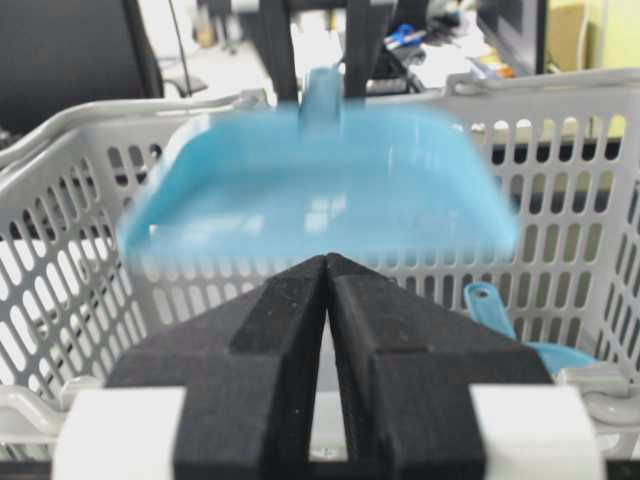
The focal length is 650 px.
| the dustpan located at 320,191 range from camera | 28.1 cm |
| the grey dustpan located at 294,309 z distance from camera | not found |
| distance to pixel 38,385 minus distance to pixel 391,200 | 10.1 cm |
| pixel 243,161 depth (from camera) | 30.3 cm |
